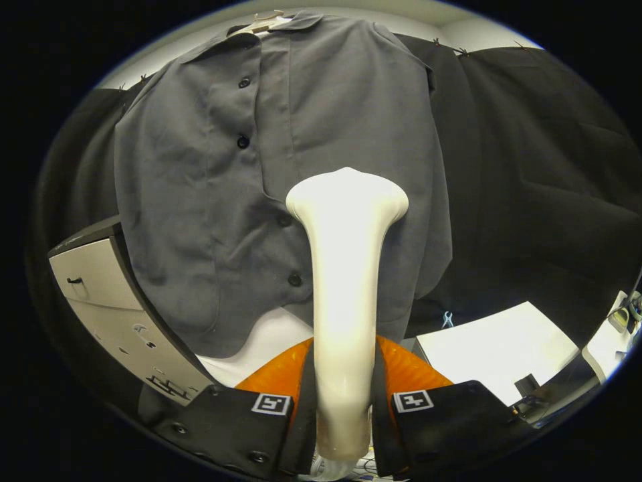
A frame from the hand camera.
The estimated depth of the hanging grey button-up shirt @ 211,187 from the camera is 0.220 m.
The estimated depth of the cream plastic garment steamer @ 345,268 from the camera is 0.129 m.
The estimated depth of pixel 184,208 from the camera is 0.225 m.
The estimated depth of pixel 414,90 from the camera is 0.169 m.
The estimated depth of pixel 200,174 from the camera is 0.217 m.
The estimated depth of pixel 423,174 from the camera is 0.205 m.
